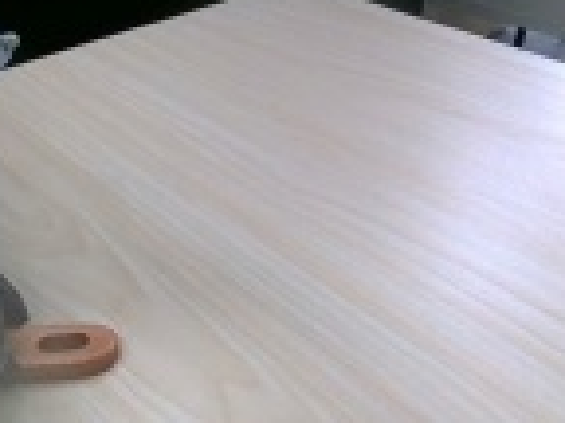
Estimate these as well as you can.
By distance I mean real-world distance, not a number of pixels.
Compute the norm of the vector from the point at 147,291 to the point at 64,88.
9.5 in
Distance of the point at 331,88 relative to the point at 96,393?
11.2 in
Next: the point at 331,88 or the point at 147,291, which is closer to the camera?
the point at 147,291
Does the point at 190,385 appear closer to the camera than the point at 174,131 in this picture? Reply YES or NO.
YES
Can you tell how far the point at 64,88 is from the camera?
22.2 in
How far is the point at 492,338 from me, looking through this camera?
13.4 in
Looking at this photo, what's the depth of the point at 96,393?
12.7 in
